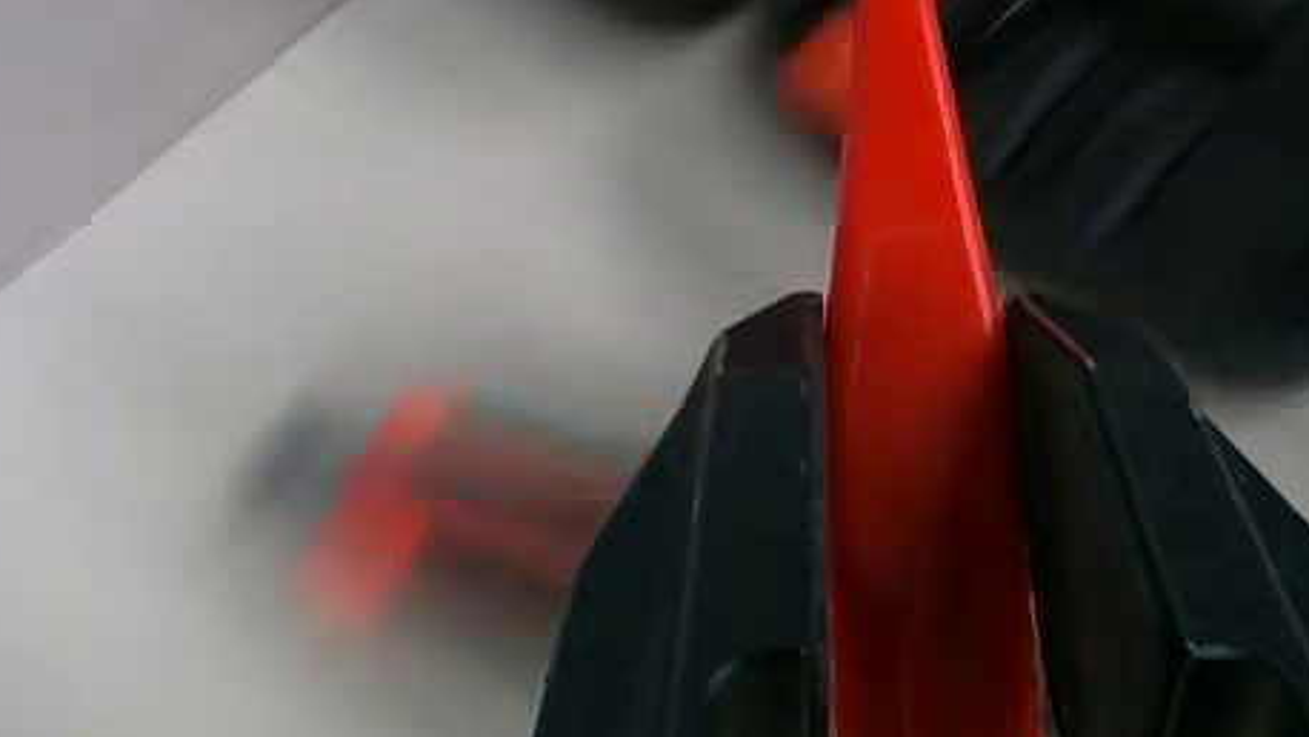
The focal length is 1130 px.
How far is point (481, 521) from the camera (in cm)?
17.9
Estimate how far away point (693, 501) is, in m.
0.066
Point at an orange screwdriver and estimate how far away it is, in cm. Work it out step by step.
Position in the image: (910, 447)
Edges: (828, 355), (1008, 349)
Span in pixels = sqrt((1008 - 828)^2 + (355 - 349)^2) = 180 px
Real span: about 1.4 cm
Depth = focal length * real span / span in pixels = 1130 * 1.4 / 180 = 8.8 cm
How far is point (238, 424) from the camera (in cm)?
18.9
